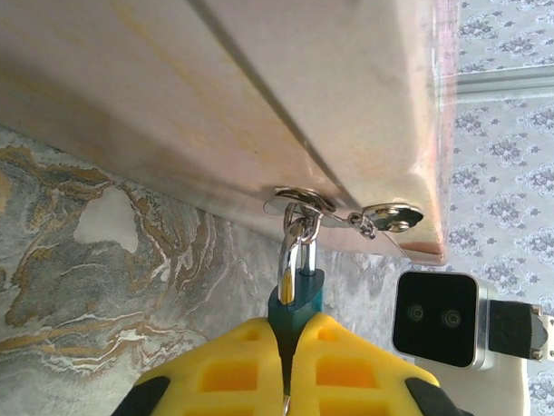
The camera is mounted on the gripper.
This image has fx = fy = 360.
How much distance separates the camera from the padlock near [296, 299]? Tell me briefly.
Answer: About 8.6 centimeters from the camera.
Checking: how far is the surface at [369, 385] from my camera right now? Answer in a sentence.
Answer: That's 6.6 centimeters.
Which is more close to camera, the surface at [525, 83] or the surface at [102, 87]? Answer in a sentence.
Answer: The surface at [102, 87] is closer.
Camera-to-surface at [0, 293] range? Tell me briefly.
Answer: 7.9 centimeters.
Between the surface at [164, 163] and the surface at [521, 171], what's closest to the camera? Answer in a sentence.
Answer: The surface at [164, 163] is closer to the camera.
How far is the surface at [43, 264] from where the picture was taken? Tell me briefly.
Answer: Roughly 8.7 centimeters.
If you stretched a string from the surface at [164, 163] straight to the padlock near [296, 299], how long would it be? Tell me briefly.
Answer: Looks like 4.6 centimeters.
